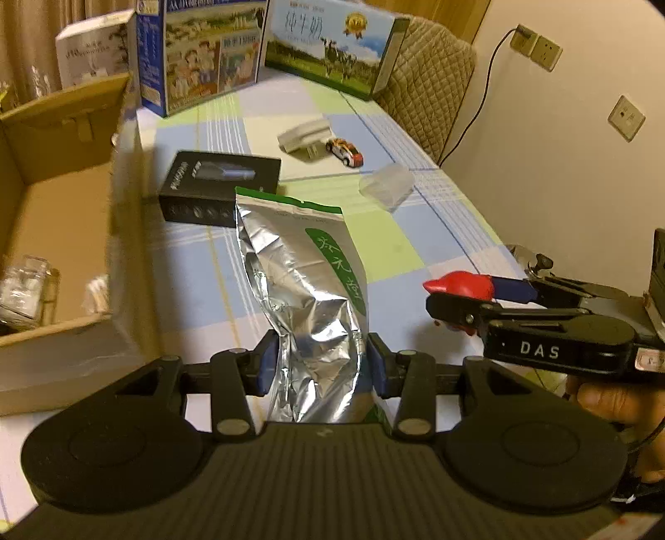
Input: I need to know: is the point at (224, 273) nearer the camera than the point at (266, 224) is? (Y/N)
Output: N.
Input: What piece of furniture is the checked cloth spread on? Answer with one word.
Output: Table
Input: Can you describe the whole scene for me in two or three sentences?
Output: A black gripper holds a shiny silver pouch with green markings above a table covered with a checked cloth. Several boxes, a small toy car and an open cardboard box are on the table, and a quilted chair stands behind it. On the right, a hand is on a second black gripper device marked DAS, with something red at its tip.
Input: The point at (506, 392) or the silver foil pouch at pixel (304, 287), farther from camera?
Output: The silver foil pouch at pixel (304, 287).
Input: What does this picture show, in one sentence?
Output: It shows a black gripper holding a silver foil pouch over a cloth-covered table with boxes and a toy car, while another gripper device reaches in from the right.
